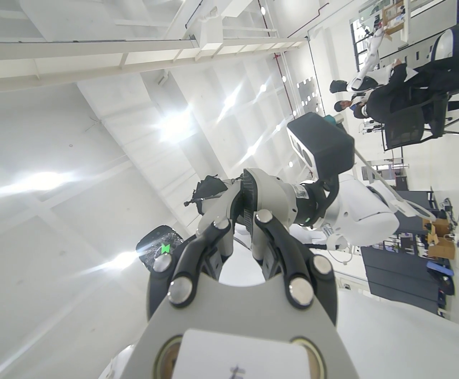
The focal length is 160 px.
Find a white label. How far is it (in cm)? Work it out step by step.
Position in the image: (206, 354)
Edges: (178, 354), (307, 354)
Size in pixels = 307 − 178 = 129 px
True size ≈ 3.5 cm
Distance = focal length × true size ÷ size in pixels = 160 × 3.5 ÷ 129 = 4.3 cm
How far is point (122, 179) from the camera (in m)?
4.486
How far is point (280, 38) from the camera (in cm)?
605.9
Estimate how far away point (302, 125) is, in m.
0.159
